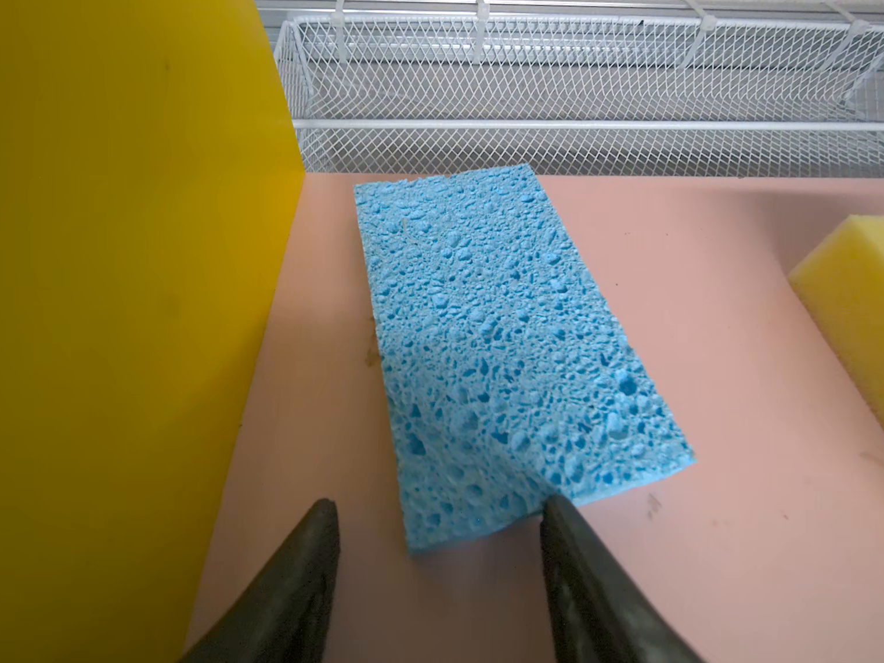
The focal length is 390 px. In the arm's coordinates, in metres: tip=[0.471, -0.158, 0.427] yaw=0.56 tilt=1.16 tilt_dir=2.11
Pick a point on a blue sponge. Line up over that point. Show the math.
Blue sponge: at (529, 410)
Where the gripper would land: (441, 525)
Offset right in the picture ≈ 0.023 m
Offset up in the picture ≈ 0.024 m
Picture right, in the arm's axes = (cos(yaw), sin(yaw)) = (cos(0.56), sin(0.56)) = (0.847, 0.531)
Picture up, in the arm's axes = (-sin(yaw), cos(yaw)) = (-0.531, 0.847)
Move = offset right × picture right + offset up × picture up = 0.023 × (0.847, 0.531) + 0.024 × (-0.531, 0.847) = (0.007, 0.033) m
Target = tip + move = (0.471, -0.158) + (0.007, 0.033) = (0.478, -0.125) m
Distance to move = √(0.007² + 0.033²) = 0.034 m
Lined up to begin with (within 0.02 m)? 0.034 ≥ 0.02, so no
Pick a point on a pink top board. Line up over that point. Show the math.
Pink top board: at (788, 552)
Where the gripper would land: (441, 525)
Offset right in the picture ≈ 0.089 m
Offset up in the picture ≈ -0.004 m
Picture right, in the arm's axes = (cos(yaw), sin(yaw)) = (cos(0.56), sin(0.56)) = (0.847, 0.531)
Picture up, in the arm's axes = (-sin(yaw), cos(yaw)) = (-0.531, 0.847)
Move = offset right × picture right + offset up × picture up = 0.089 × (0.847, 0.531) + (-0.004) × (-0.531, 0.847) = (0.078, 0.044) m
Target = tip + move = (0.471, -0.158) + (0.078, 0.044) = (0.549, -0.114) m
Distance to move = √(0.078² + 0.044²) = 0.090 m
Lined up to begin with (within 0.02 m)? 0.090 ≥ 0.02, so no
